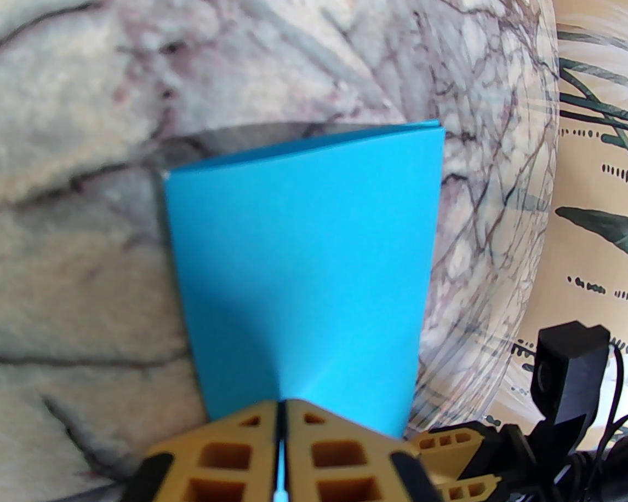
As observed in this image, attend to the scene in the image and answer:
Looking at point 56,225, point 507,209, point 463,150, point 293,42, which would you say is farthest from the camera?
point 507,209

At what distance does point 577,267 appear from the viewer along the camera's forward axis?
1.556ft

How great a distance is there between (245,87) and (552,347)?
0.179 metres

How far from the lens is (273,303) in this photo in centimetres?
8.0

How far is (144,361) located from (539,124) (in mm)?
336

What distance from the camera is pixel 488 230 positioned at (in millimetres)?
192

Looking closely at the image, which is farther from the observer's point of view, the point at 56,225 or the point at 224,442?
the point at 224,442

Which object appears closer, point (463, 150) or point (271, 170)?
point (271, 170)

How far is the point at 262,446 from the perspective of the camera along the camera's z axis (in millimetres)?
66

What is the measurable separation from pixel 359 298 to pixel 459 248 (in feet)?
0.258

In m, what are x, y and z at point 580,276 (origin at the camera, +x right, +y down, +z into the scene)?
(0.444, 0.049, 0.474)

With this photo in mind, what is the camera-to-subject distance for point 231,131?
6.1 cm

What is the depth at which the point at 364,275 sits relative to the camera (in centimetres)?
10.4

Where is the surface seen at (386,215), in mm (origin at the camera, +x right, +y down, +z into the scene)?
(21, -10, 103)

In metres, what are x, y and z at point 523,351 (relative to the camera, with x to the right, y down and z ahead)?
(0.398, 0.192, 0.581)

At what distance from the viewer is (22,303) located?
0.042 meters

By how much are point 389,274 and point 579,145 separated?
52.0cm

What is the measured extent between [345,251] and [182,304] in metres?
0.045

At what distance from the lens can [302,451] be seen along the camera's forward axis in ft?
0.215

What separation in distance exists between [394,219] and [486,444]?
17.0 centimetres

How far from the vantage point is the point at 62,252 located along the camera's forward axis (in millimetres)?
45

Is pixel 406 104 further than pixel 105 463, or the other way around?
pixel 406 104

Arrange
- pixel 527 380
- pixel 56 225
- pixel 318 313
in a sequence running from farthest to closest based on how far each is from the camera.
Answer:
pixel 527 380 → pixel 318 313 → pixel 56 225
